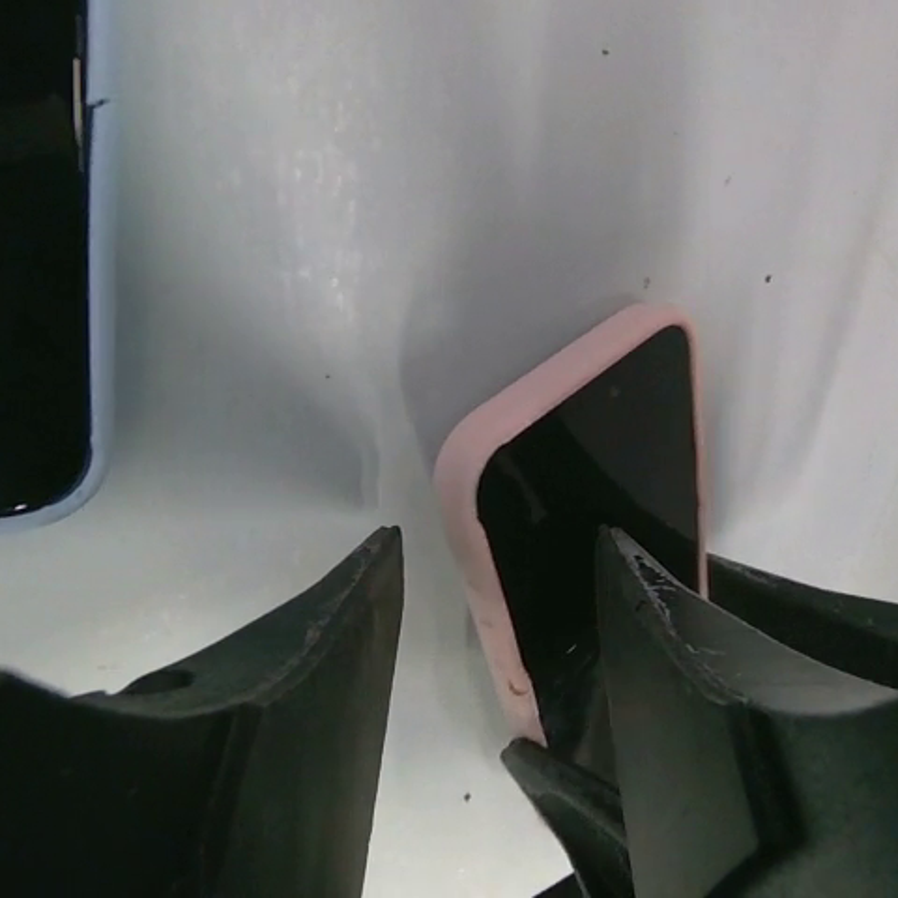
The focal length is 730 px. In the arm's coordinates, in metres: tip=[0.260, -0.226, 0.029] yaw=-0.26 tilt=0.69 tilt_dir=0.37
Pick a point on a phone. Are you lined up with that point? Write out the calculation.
Phone: pixel (586, 448)
Going straight down, the gripper lands at: (492, 536)
Offset right in the image ≈ 0.027 m
Offset up in the image ≈ 0.010 m
Image right, in the arm's axes = (cos(yaw), sin(yaw)) = (cos(-0.26), sin(-0.26)) = (0.966, -0.257)
Image up, in the arm's axes = (-sin(yaw), cos(yaw)) = (0.257, 0.966)
Move = offset right × image right + offset up × image up = 0.027 × (0.966, -0.257) + 0.010 × (0.257, 0.966) = (0.029, 0.003) m
New position = tip + move = (0.260, -0.226) + (0.029, 0.003) = (0.289, -0.223) m
Distance to move = √(0.029² + 0.003²) = 0.029 m
Lined up (within 0.02 m)? 0.029 ≥ 0.02, so no
